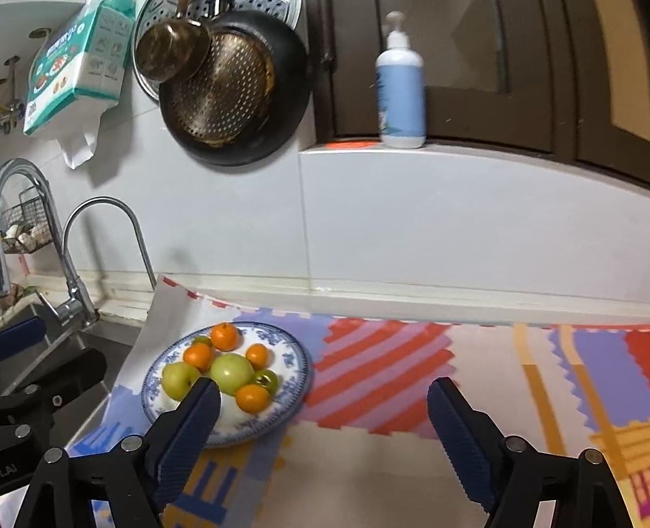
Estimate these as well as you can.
The camera is separated from the point at (533, 386) by 29.9 centimetres.
By my estimate, the point at (288, 429) is 28.5 centimetres from the camera.
The camera is separated from the point at (461, 440) by 7.7 centimetres.
From the viewpoint of this photo, the point at (586, 328) is 35.4 centimetres away.
Seen from the camera, the point at (485, 230) lies at a depth of 36.9 centimetres.
Between the point at (288, 163) and the point at (485, 230), the distance is 27.6 centimetres.
The camera is separated from the point at (288, 163) by 39.5 centimetres.
From the lens, the point at (474, 514) is about 17.5 centimetres away.
